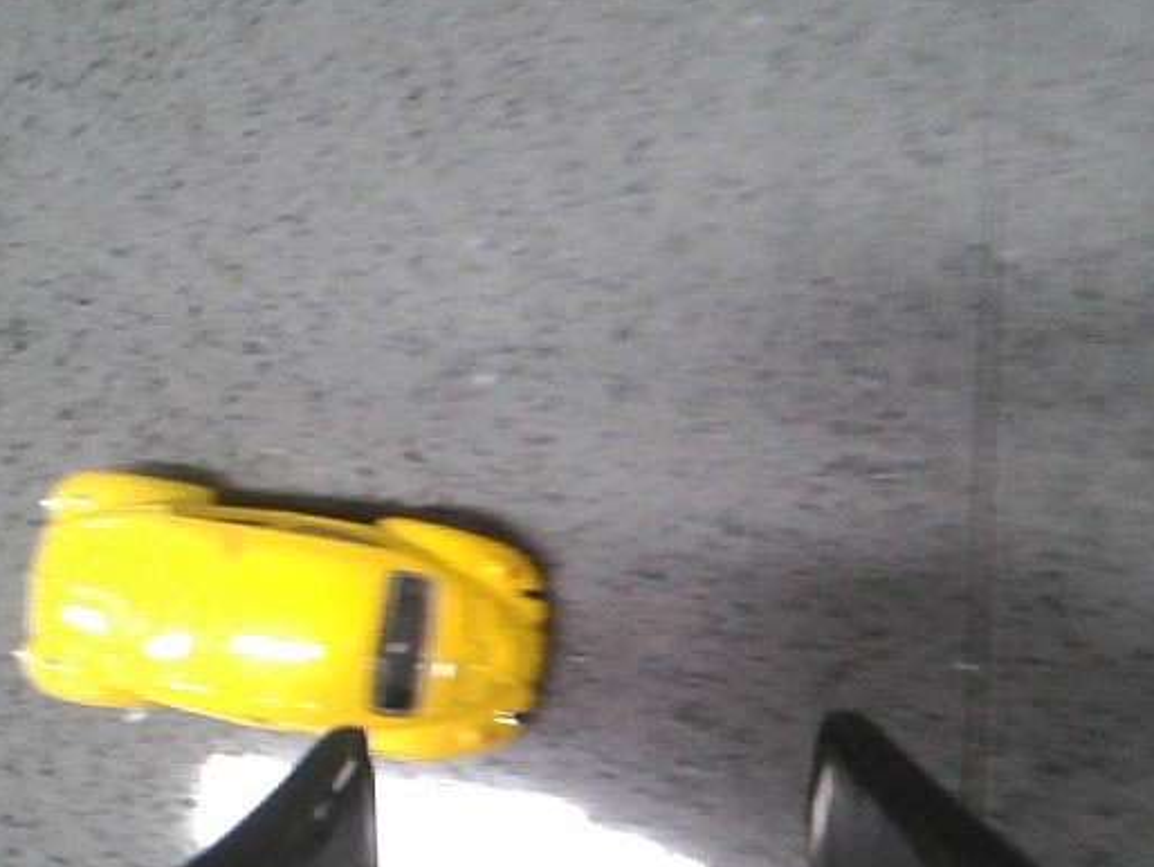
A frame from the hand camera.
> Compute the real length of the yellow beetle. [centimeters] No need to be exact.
Roughly 10cm.
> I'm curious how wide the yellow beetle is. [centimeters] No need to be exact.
Something like 4cm.
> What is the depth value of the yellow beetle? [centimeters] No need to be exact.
Around 20cm.
